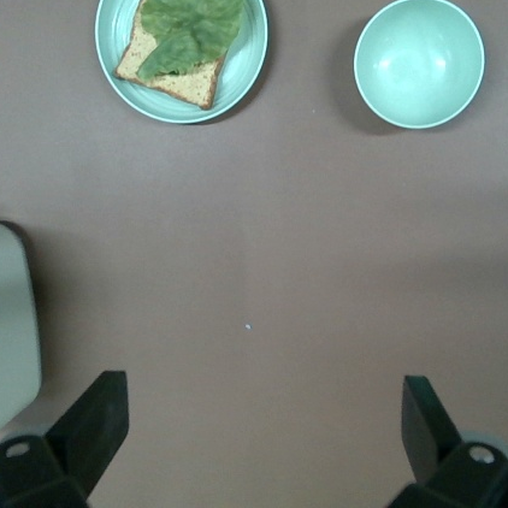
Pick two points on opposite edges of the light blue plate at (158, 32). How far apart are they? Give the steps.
Actual span ~ 19.8 cm
Opposite edges: (95, 32), (267, 32)
Span in pixels = 267 - 95 = 172 px
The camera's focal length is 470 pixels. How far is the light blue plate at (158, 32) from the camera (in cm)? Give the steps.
Depth = focal length * actual span / span in pixels = 470 * 19.8 / 172 = 54.1 cm
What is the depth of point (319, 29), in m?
0.54
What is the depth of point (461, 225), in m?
0.56
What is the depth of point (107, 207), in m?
0.58
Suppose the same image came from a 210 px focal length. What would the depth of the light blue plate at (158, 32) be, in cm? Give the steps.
Depth = focal length * actual span / span in pixels = 210 * 19.8 / 172 = 24.2 cm
